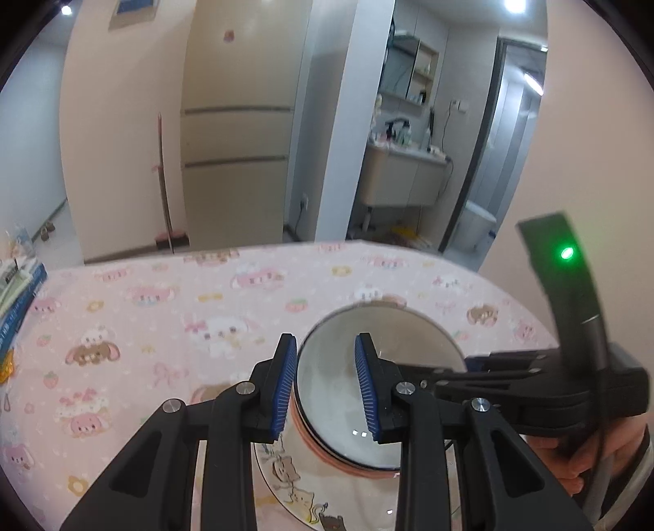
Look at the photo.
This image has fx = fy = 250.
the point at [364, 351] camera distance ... 4.2 inches
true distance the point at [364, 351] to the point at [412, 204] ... 75.7 inches
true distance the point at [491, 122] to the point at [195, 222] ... 87.9 inches
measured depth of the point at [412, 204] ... 71.5 inches
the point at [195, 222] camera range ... 42.3 inches
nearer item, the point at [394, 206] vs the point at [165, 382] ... the point at [165, 382]
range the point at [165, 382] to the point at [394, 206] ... 94.1 inches
